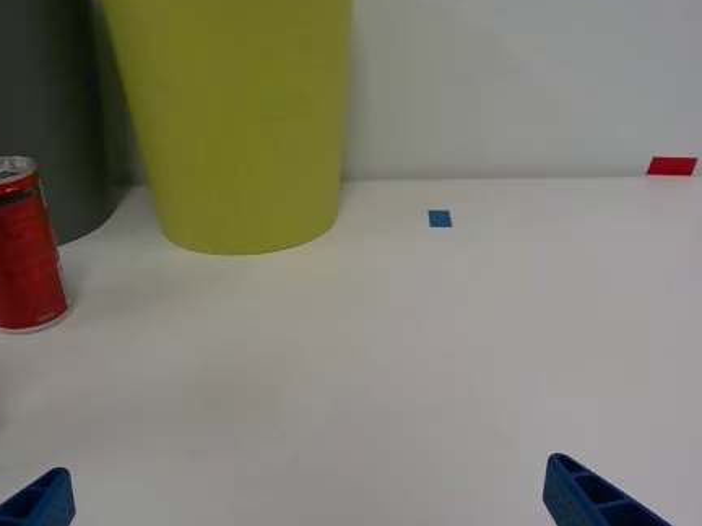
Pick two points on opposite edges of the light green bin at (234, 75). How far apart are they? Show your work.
True span ≈ 16.7 cm
Opposite edges: (128, 96), (347, 83)
Span in pixels = √((347 − 128)² + (96 − 83)²) = 219 px
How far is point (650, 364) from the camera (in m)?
0.367
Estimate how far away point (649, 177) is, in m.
0.639
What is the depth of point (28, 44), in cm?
45.8
